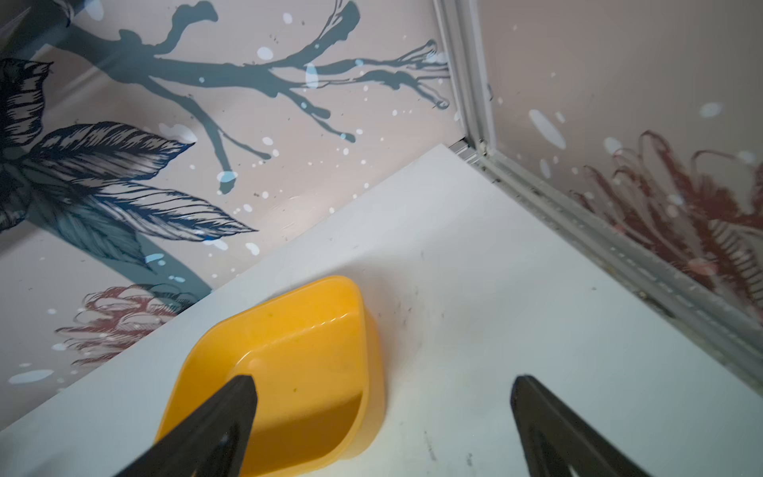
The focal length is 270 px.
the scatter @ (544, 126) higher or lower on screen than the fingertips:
higher
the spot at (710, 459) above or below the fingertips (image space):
below
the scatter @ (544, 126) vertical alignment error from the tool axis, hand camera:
up: 4.9 cm
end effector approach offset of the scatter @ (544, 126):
32.8 cm
